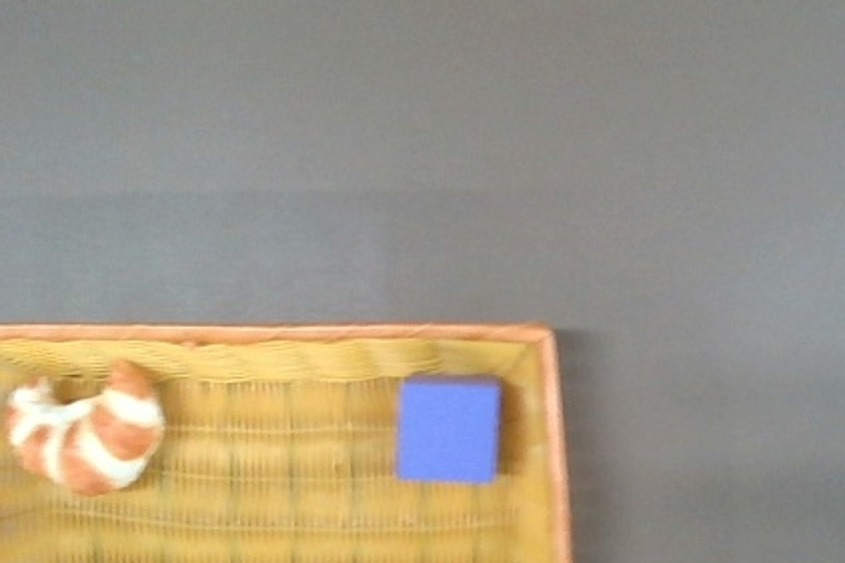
1. Cutting a strip off one side of this photo to lose the block at pixel (447,413) but keep the croissant, which side should I cut, right or left? Return JSON.
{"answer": "right"}
2. To get the croissant out of the picture by the shortest sideways route, do I slide it right or left? Return JSON.
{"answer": "left"}
